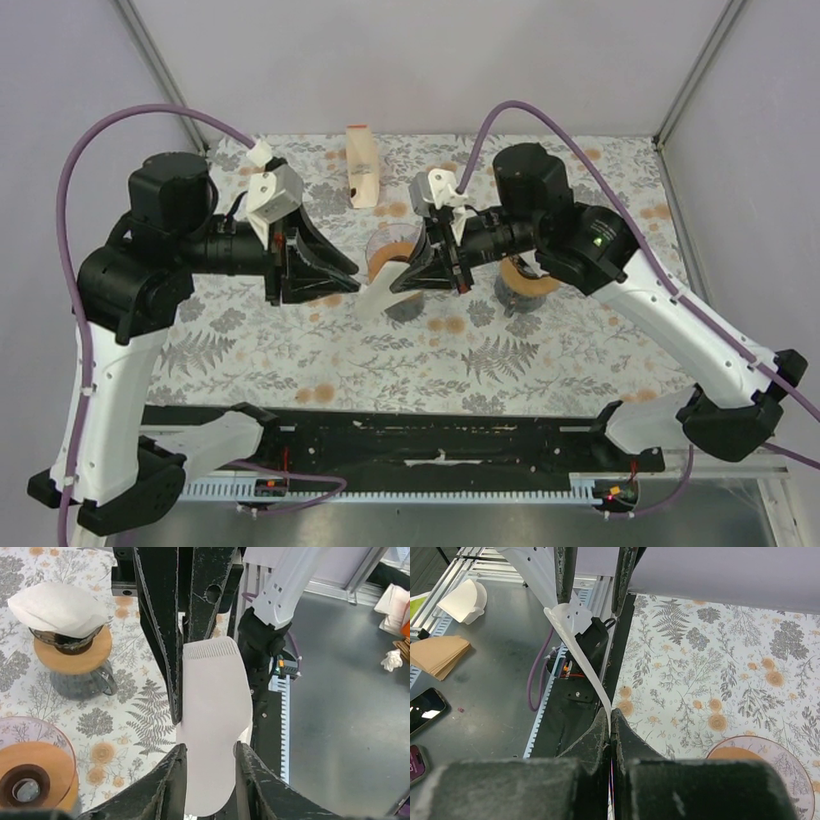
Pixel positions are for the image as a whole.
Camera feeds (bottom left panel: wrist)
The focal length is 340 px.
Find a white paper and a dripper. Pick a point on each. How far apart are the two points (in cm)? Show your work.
White paper: pixel (58, 601), depth ≈ 49.1 cm
Dripper: pixel (16, 775), depth ≈ 40.8 cm
Difference across the image ≈ 23.7 cm
Depth difference = 49.1 − 40.8 = 8.3 cm
Total distance = √(difference across the image² + depth difference²) = √(23.7² + 8.3²) = 25.1 cm
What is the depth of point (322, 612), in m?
0.841
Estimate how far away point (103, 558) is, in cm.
79.7
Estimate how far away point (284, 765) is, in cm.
62.5
